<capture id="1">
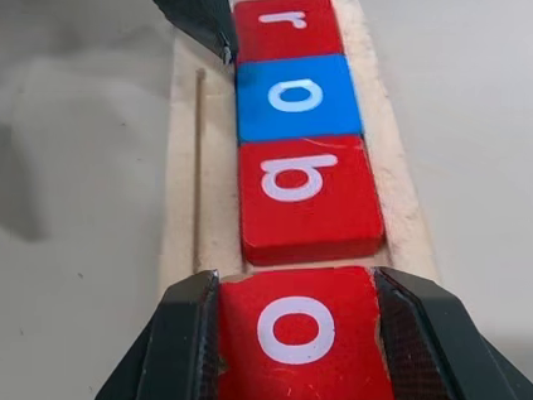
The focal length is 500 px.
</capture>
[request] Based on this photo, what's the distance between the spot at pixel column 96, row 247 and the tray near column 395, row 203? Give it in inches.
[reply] 2.9
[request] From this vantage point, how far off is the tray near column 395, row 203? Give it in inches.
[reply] 4.7
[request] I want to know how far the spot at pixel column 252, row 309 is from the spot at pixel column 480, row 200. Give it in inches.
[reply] 2.6
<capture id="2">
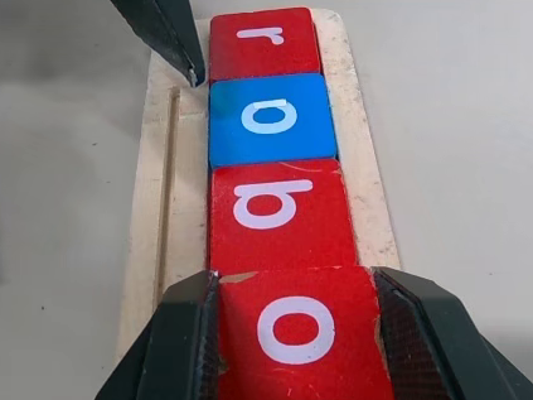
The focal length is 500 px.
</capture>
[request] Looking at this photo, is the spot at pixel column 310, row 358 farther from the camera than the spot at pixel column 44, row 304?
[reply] nope
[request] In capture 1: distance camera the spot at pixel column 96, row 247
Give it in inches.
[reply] 4.7
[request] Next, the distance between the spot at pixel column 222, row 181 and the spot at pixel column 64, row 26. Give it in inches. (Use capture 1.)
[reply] 3.9
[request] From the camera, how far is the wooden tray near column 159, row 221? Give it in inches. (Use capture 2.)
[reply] 4.7
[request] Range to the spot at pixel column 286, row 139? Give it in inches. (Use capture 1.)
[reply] 5.0
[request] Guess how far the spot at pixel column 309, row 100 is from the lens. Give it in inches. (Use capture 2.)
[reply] 5.2
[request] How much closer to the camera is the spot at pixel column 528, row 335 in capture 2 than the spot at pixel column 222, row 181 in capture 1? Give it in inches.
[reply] 1.0
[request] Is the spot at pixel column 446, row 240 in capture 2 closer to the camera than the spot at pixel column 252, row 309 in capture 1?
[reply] nope
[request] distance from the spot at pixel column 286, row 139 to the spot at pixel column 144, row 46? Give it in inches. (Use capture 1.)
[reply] 2.9
